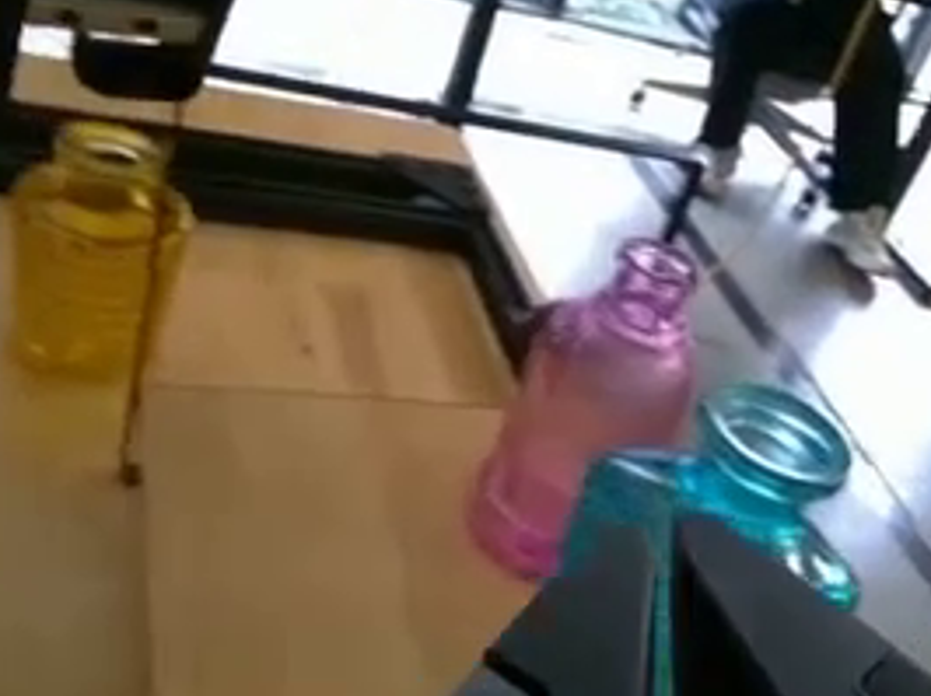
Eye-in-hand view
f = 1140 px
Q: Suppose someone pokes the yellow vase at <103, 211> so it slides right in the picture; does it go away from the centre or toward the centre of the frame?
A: toward the centre
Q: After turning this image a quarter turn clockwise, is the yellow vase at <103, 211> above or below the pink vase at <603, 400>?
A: above
